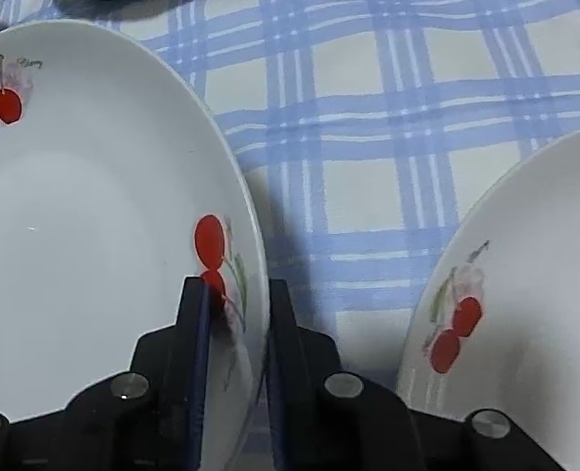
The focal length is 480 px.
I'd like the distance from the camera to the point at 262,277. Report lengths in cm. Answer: 10.9
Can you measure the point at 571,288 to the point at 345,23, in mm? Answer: 145
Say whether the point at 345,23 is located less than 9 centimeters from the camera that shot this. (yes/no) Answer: no
